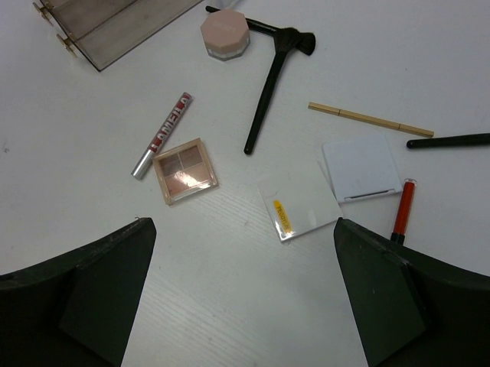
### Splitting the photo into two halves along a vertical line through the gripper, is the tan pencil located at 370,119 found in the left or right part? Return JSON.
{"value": "right"}

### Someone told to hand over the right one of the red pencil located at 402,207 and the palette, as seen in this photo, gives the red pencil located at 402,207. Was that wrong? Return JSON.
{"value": "no"}

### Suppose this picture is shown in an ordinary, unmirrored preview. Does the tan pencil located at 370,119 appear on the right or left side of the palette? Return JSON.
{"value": "right"}

